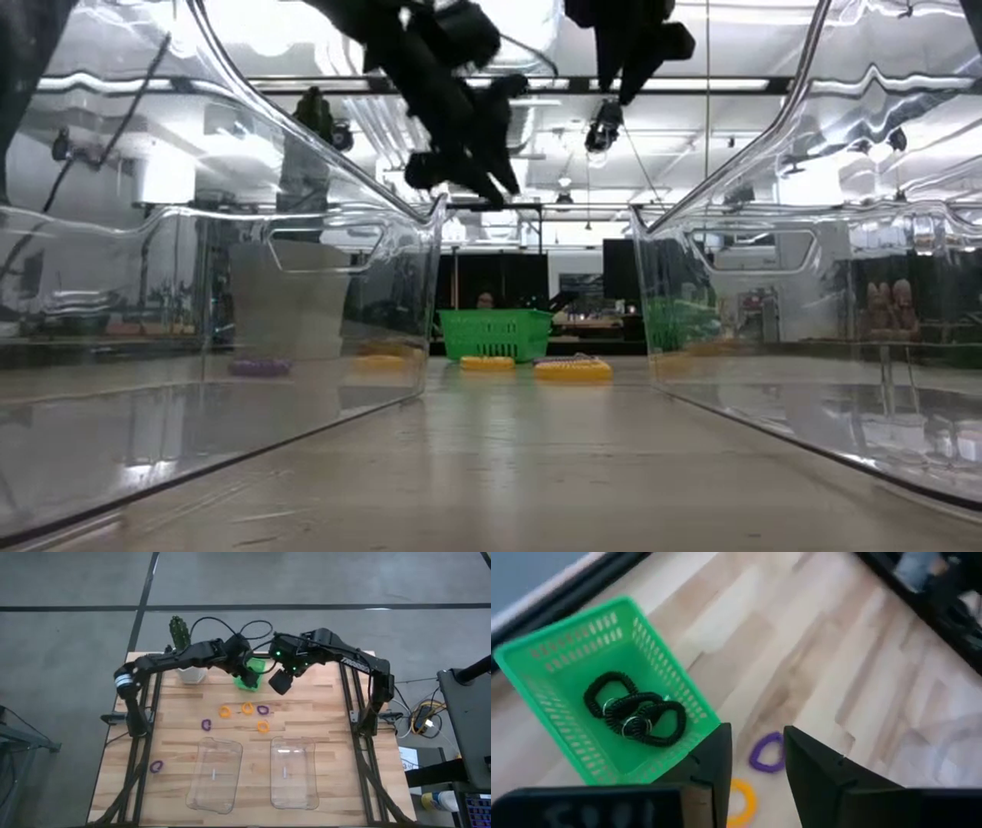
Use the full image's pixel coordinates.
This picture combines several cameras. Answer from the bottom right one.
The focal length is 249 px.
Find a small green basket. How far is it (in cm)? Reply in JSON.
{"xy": [606, 652], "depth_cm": 26.2}
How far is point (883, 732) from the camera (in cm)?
36.0
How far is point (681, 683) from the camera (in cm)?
23.6
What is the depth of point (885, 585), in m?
0.437
